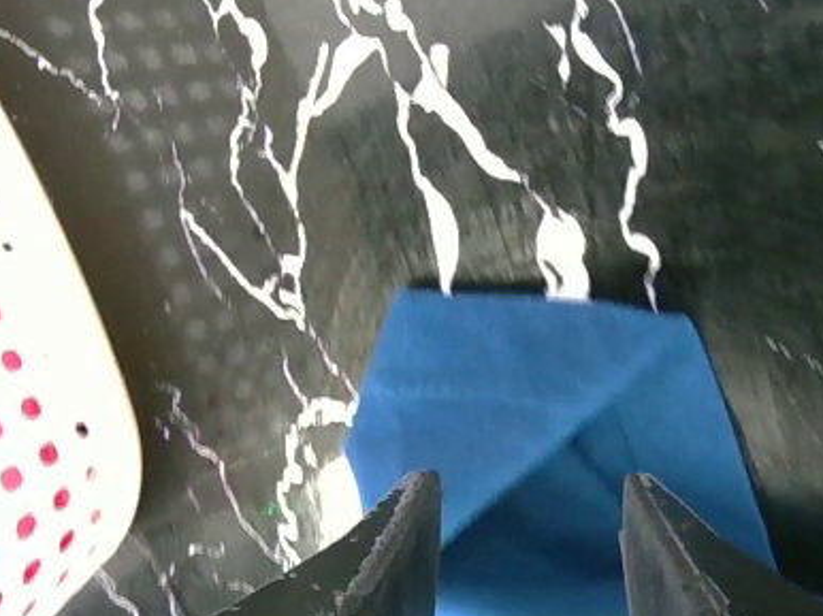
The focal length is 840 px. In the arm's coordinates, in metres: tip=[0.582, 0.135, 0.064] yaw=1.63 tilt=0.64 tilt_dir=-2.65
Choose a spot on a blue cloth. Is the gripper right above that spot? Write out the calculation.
Blue cloth: pixel (536, 401)
Going straight down, the gripper lands at: (569, 435)
Offset right in the picture ≈ -0.008 m
Offset up in the picture ≈ 0.005 m
Picture right, in the arm's axes = (cos(yaw), sin(yaw)) = (cos(1.63), sin(1.63)) = (-0.059, 0.998)
Picture up, in the arm's axes = (-sin(yaw), cos(yaw)) = (-0.998, -0.059)
Move = offset right · picture right + offset up · picture up = -0.008 · (-0.059, 0.998) + 0.005 · (-0.998, -0.059) = (-0.005, -0.008) m
Target = tip + move = (0.582, 0.135) + (-0.005, -0.008) = (0.577, 0.127) m
Length of the move = √((-0.005)² + (-0.008)²) = 0.009 m
Lined up (within 0.02 m)? 0.009 < 0.02, so yes
